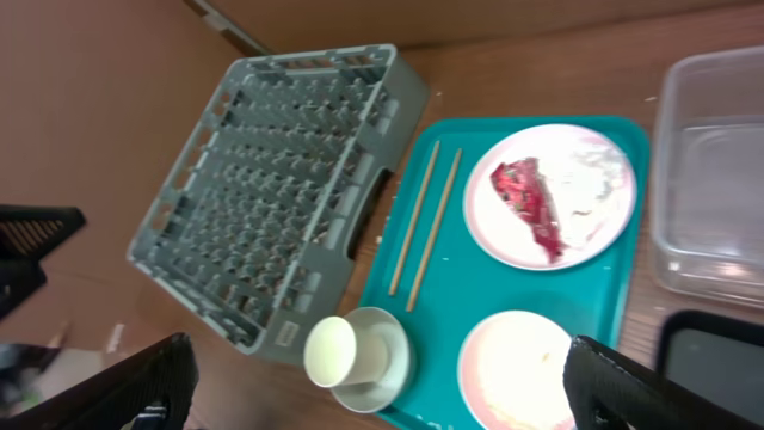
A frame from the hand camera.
Depth-wise, along the approach, the pink-white plate located at 499,232 lies in front of the fingers by 35.1 cm.
Taken left-right from the claw, the pink-white plate located at 499,232 is located 14.6 cm right.
